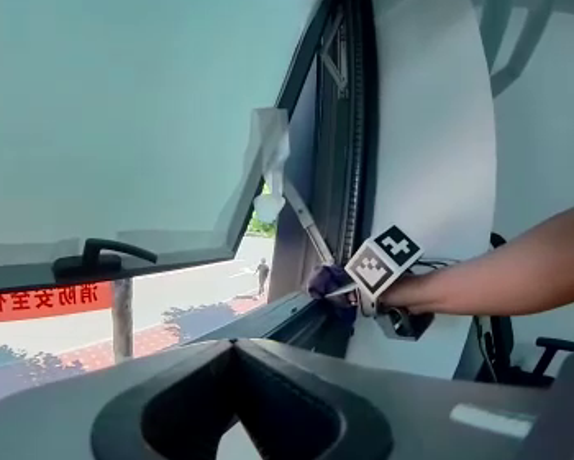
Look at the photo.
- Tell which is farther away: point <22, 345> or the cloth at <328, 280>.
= point <22, 345>
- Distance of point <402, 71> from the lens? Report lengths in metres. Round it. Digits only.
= 0.51
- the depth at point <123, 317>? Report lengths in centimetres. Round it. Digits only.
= 265
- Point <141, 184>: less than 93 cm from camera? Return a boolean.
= true
